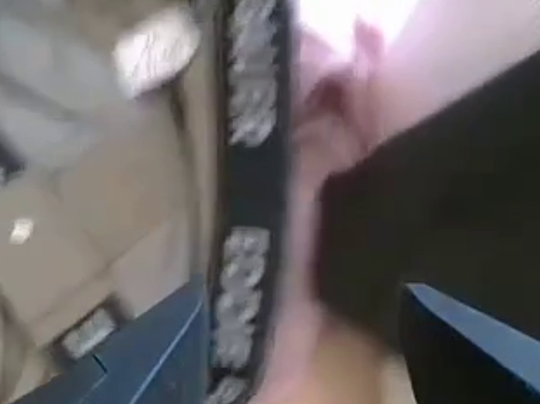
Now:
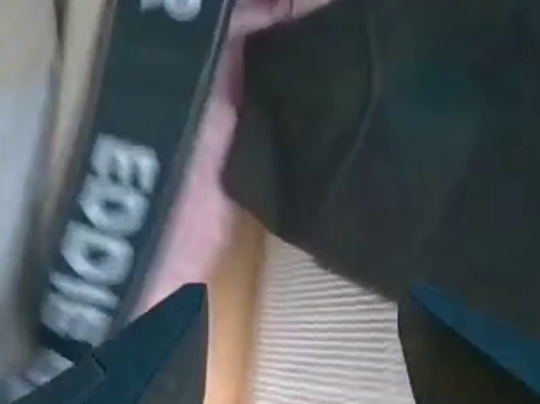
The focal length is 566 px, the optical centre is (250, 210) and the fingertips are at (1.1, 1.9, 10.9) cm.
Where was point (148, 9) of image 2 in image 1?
[239, 142]
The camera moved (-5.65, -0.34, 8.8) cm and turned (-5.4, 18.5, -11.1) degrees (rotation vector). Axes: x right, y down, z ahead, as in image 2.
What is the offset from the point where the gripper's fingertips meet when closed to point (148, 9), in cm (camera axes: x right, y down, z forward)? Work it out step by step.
Match in image 1: (239, 142)
Lens distortion: small
With the camera's turn undone = (239, 142) rotated by (5.4, -18.5, 11.1) degrees = (68, 62)
Parallax in x = 68 - 148 = -80 px
Pixels from centre = 68 - 250 = -182 px
Depth = (focal length · move right - pixels from centre · move ahead) / parallax = (566 · (-5.65) - (-182) · 8.8) / (-80) = (-3197.9 - (-1601.6)) / (-80) = -1596.3 / (-80) = 20.0 cm
Right of the camera = (x - centre x) · depth / focal length = (148 - 250) · 20.0 / 566 = -3.6 cm
Down from the camera = (y - centre y) · depth / focal length = (9 - 210) · 20.0 / 566 = -7.1 cm
Offset = (right, down, depth) - fingertips = (-3.6, -7.1, 20.0) - (1.1, 1.9, 10.9) = (-4.7, -9.0, 9.1) cm
Between the fingers? no
